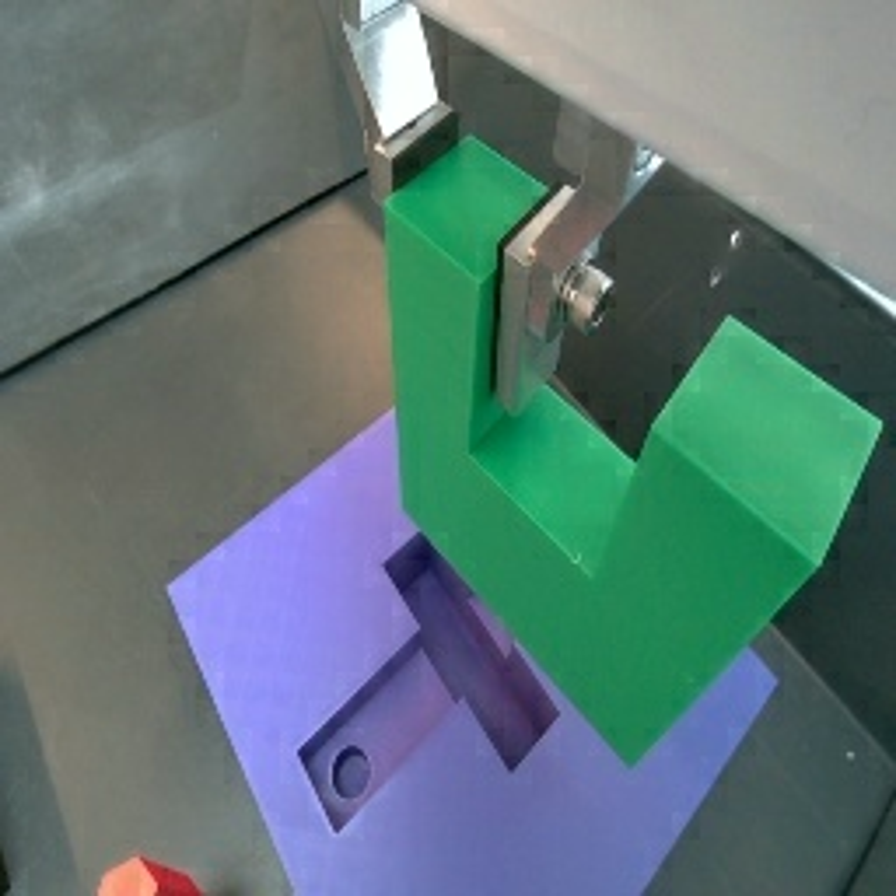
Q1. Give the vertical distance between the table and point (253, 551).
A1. 0.053 meters

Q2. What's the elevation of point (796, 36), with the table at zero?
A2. 0.302 meters

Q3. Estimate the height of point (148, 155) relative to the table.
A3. 0.056 meters

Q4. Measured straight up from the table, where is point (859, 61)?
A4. 0.302 meters

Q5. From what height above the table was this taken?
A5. 0.329 meters

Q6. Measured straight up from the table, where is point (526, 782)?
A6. 0.053 meters

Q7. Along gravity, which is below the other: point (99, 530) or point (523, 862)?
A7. point (99, 530)

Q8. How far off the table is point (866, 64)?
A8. 0.302 meters

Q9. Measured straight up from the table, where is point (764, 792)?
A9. 0.000 meters

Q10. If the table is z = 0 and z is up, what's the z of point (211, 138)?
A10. 0.051 meters

